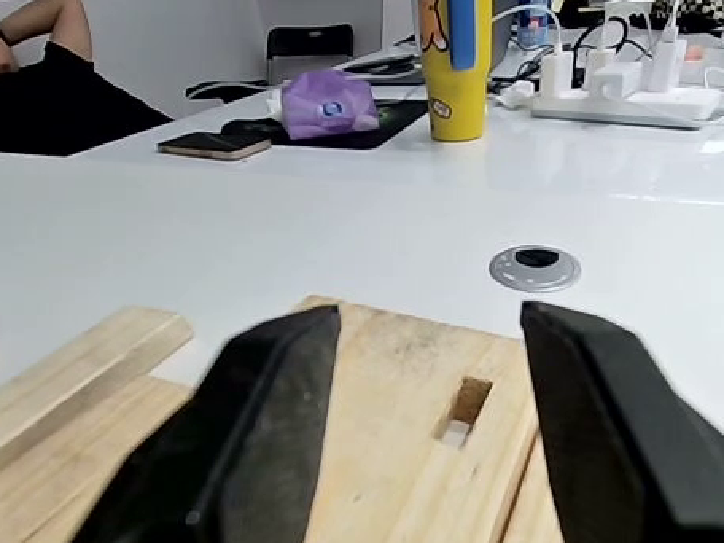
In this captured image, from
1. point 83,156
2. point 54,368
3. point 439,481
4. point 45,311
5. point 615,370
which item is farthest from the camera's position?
point 83,156

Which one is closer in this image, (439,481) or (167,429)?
(167,429)

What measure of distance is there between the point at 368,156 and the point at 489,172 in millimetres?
157

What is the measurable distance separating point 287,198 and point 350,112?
9.03 inches

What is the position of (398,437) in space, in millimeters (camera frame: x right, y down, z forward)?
(13, 60, 172)

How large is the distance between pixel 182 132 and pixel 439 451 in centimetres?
70.9

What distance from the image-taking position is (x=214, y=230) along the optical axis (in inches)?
16.70

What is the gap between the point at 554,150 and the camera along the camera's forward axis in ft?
1.708

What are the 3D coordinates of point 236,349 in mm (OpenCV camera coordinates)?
(-19, 12, 76)

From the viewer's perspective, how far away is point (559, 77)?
62.0cm

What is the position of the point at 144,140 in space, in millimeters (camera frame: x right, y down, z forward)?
(-310, -186, 746)

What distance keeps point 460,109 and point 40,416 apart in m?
0.501

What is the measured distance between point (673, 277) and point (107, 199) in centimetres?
51.1

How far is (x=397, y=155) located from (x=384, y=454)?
45.2 centimetres

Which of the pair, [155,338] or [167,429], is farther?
[155,338]

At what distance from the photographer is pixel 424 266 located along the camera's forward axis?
1.070 feet

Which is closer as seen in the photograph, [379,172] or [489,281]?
[489,281]

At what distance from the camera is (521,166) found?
0.483 m

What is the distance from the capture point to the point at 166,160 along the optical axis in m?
0.645

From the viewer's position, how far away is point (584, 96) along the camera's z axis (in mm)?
599

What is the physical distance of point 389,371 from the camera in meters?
0.204

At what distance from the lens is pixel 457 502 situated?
0.146 m

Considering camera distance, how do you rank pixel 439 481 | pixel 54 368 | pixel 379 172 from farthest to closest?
pixel 379 172
pixel 54 368
pixel 439 481
